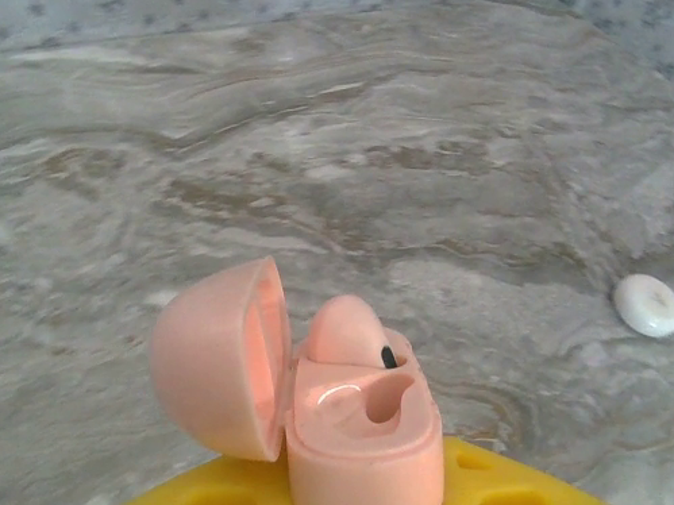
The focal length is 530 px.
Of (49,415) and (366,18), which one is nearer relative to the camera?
(49,415)

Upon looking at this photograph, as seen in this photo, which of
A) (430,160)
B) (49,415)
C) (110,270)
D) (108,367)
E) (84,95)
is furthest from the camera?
(430,160)

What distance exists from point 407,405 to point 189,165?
1.113ft

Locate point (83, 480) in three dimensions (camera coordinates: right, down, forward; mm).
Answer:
(-115, 103, 239)

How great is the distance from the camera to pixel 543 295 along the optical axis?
1.229 ft

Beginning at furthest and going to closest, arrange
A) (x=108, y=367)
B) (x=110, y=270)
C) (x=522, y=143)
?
(x=522, y=143)
(x=110, y=270)
(x=108, y=367)

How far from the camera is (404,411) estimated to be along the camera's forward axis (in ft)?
0.22

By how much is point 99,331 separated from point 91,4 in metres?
0.30

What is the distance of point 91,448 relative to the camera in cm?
24.8

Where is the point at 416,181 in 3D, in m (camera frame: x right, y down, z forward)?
(0.064, -0.056, 0.423)

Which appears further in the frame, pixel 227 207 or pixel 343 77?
pixel 343 77

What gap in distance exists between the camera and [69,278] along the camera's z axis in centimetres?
30.2

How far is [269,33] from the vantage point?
0.51 metres

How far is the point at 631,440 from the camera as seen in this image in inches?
12.34

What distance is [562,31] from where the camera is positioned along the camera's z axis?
0.68 meters

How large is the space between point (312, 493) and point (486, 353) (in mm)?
291

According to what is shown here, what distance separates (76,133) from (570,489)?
390 mm

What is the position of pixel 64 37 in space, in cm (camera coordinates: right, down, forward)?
(-22.6, -17.9, 45.2)

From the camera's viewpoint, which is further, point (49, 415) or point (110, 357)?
point (110, 357)

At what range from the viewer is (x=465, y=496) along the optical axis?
0.07 metres

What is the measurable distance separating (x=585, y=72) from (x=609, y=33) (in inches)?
9.18

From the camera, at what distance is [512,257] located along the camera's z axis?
1.286 feet

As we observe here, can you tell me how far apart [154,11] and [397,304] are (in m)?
0.35
